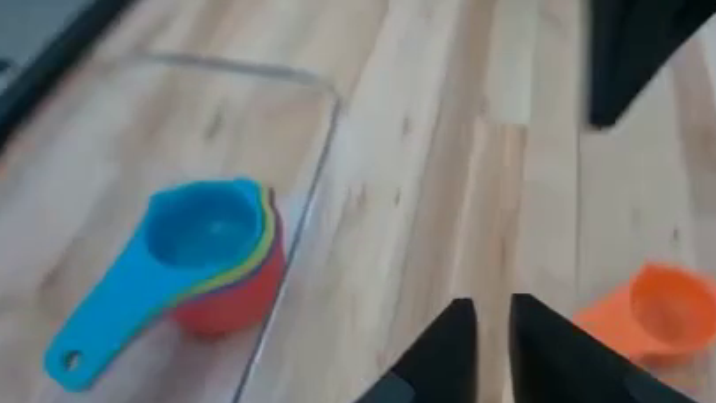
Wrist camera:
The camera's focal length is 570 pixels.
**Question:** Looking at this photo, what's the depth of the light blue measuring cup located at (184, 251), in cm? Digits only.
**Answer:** 33.5

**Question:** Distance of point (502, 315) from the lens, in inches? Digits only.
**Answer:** 14.6

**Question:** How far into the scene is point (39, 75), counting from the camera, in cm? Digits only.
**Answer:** 51.5

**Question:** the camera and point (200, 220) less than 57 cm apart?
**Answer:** yep

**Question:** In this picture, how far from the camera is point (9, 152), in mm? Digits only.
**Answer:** 478

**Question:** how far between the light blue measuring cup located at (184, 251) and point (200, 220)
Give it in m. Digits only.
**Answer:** 0.024

